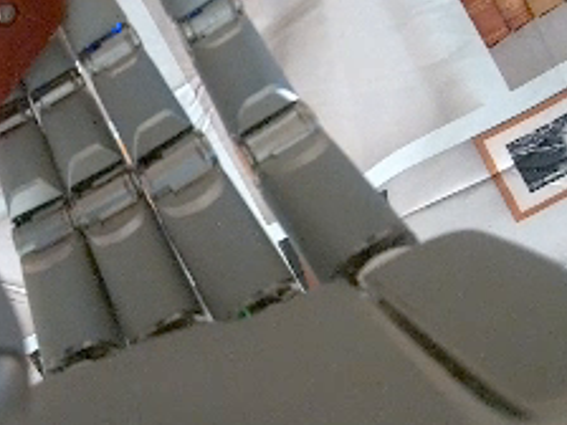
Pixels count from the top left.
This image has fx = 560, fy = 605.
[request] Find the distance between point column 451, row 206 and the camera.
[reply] 542 mm
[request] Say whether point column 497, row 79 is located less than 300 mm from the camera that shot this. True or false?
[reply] false
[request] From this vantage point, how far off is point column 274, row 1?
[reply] 492 mm
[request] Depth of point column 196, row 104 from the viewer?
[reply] 518 mm
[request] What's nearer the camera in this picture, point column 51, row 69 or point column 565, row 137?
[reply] point column 51, row 69
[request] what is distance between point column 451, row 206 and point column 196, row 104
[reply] 225 mm
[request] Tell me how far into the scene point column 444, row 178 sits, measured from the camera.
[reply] 535 mm
